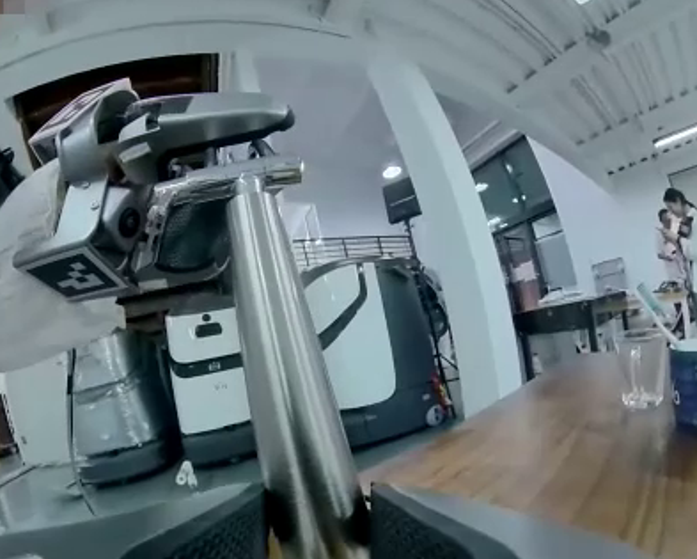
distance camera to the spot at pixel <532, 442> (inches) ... 10.2
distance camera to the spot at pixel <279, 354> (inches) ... 3.9
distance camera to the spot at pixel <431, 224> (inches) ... 56.6
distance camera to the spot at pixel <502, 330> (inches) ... 47.7
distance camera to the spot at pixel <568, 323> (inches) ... 49.9
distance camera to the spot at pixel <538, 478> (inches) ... 7.4
